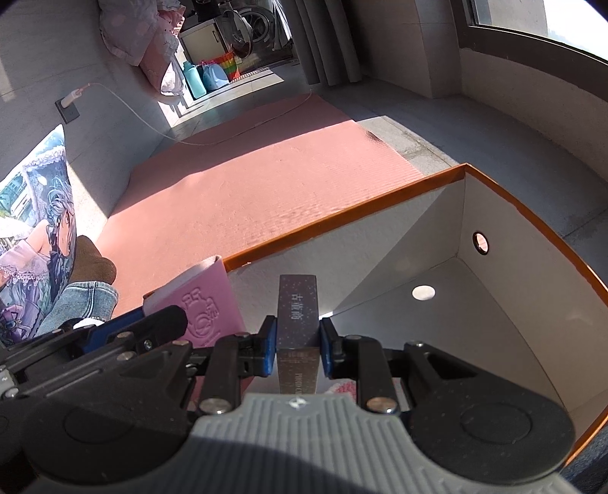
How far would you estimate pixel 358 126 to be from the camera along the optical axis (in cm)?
58.7

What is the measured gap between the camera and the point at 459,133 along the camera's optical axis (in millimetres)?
473

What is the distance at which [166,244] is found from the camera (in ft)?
1.61

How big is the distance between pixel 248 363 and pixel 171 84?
1801mm

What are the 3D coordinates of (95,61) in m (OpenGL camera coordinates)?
(-0.816, 0.781, -0.713)

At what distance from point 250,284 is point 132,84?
4.604 feet

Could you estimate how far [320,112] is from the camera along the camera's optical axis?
2.392 feet

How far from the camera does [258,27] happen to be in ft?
6.92

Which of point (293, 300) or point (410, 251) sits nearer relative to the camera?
point (293, 300)

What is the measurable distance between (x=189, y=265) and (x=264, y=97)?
41.02 inches

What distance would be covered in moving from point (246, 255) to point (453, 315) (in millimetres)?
196

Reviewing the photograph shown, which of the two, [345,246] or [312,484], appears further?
[345,246]

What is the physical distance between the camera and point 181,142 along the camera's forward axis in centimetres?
93.6

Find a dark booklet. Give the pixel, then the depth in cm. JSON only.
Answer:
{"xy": [297, 315], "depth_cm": 13.7}

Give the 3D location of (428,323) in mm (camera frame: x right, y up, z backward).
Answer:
(121, -63, -242)

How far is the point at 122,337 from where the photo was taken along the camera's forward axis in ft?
0.34

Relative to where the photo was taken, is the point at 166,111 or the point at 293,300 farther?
the point at 166,111

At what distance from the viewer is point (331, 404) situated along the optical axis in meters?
0.06
